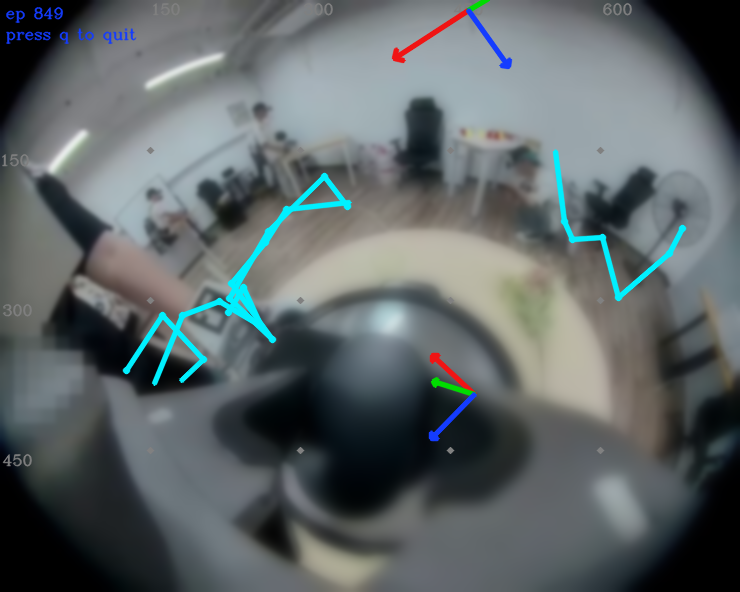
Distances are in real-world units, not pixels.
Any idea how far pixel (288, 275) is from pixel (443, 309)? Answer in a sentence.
The Euclidean distance from pixel (288, 275) to pixel (443, 309) measures 181.9 cm.
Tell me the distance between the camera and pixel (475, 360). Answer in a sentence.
From where the picture was taken, pixel (475, 360) is about 12.9 cm away.
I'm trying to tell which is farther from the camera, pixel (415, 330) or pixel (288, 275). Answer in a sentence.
Of pixel (415, 330) and pixel (288, 275), the one sitting further away is pixel (288, 275).
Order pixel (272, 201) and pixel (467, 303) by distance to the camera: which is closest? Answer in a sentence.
Between pixel (272, 201) and pixel (467, 303), the one more in the foreground is pixel (467, 303).
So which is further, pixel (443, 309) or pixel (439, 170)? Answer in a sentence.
Between pixel (443, 309) and pixel (439, 170), the object deeper in the scene is pixel (439, 170).
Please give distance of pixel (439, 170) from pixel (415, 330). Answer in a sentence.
The vector from pixel (439, 170) to pixel (415, 330) has a length of 309.1 cm.
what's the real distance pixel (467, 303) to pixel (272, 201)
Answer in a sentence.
Pixel (467, 303) and pixel (272, 201) are 397.0 cm apart.
